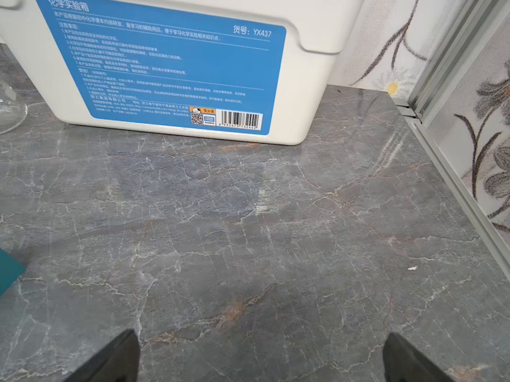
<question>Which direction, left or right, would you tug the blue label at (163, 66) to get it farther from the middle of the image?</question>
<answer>left</answer>
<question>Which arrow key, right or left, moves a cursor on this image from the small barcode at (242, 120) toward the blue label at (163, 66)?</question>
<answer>left</answer>
